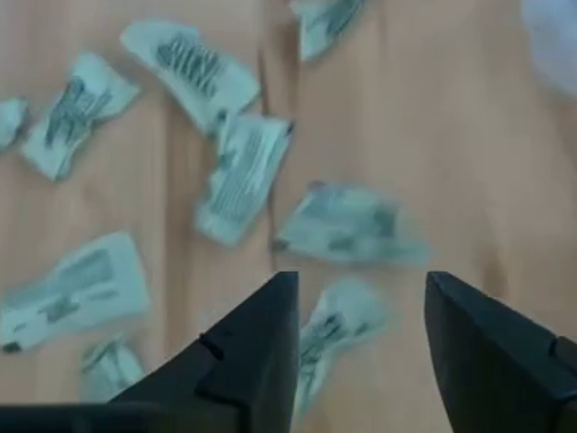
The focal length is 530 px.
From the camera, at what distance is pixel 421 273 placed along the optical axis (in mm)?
197

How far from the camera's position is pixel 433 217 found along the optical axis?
0.202 m

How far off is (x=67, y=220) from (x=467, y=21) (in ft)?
0.628

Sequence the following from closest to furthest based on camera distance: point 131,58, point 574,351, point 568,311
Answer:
point 574,351, point 568,311, point 131,58

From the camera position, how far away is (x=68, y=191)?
232 mm

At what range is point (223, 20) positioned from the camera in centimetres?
24.2

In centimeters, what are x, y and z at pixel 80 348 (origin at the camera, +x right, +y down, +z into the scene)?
(-8.2, 5.2, 21.3)

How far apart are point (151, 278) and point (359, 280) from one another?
0.083 metres

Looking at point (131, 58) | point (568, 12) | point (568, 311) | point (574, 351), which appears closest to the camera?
point (574, 351)

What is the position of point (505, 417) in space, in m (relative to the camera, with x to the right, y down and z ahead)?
(0.031, 0.028, 0.073)

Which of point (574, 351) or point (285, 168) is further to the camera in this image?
point (285, 168)

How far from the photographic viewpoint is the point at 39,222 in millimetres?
231

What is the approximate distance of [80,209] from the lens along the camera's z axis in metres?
0.229

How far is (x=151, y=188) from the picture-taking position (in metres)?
0.226

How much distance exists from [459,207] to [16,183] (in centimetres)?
18.9

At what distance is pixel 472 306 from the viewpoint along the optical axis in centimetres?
8.8

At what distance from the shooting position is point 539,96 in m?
0.208

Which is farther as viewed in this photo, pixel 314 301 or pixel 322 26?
pixel 322 26

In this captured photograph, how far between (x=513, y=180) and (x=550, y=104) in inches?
1.44

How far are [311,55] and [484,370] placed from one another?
0.566 feet

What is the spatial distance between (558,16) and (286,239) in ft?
0.487

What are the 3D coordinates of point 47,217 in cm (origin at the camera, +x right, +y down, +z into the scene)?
(-10.2, 0.0, 23.1)

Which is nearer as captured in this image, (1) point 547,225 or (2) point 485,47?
(1) point 547,225
